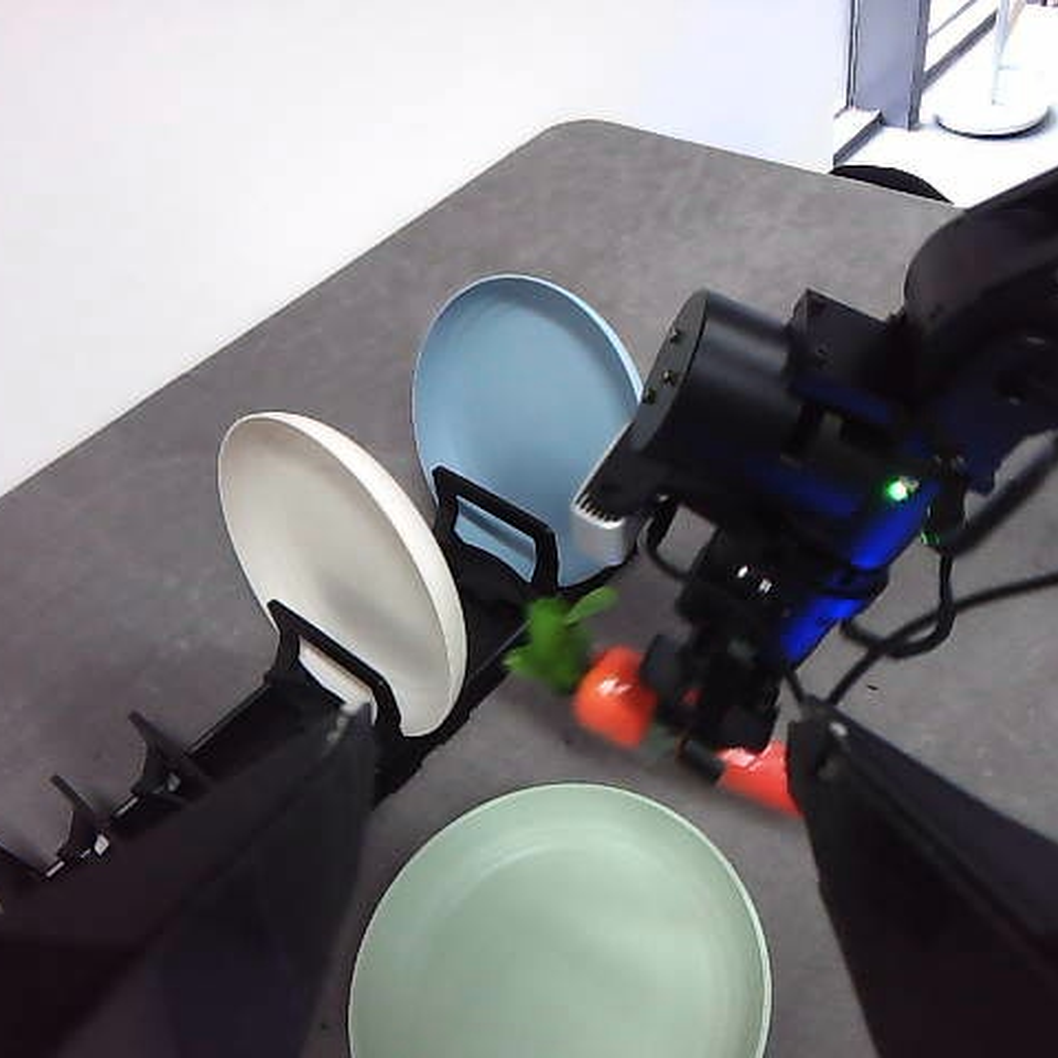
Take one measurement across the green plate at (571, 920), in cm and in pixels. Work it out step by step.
Real size ≈ 19.3 cm
Opposite edges: (371, 921), (757, 921)
Size in pixels = 757 − 371 = 386 px
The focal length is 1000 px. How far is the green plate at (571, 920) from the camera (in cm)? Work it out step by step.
Distance = focal length × real size ÷ size in pixels = 1000 × 19.3 ÷ 386 = 50.0 cm
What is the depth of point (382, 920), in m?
0.511
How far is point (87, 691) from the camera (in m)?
0.669
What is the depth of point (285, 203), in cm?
92.9
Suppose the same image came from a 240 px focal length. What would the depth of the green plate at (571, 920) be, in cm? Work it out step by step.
Distance = focal length × real size ÷ size in pixels = 240 × 19.3 ÷ 386 = 12.0 cm
